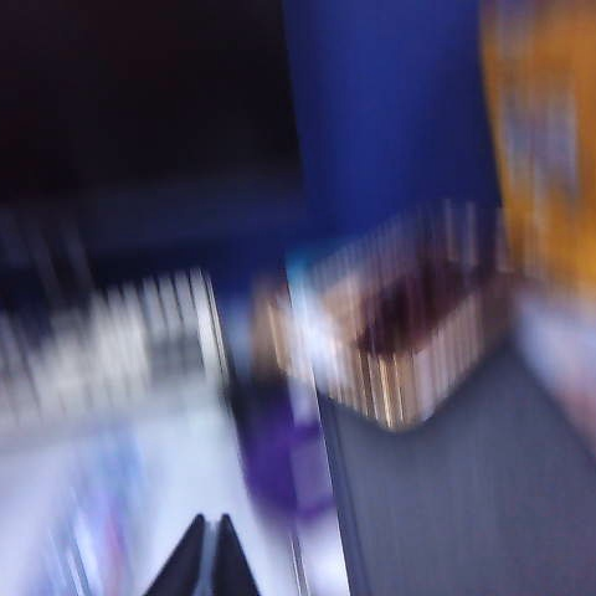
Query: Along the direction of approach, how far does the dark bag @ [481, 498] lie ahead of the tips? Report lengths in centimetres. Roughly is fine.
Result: 17
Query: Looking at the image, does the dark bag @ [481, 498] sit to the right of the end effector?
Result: yep
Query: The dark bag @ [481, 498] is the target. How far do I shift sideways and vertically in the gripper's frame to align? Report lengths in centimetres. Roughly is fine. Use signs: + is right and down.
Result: 14, 20
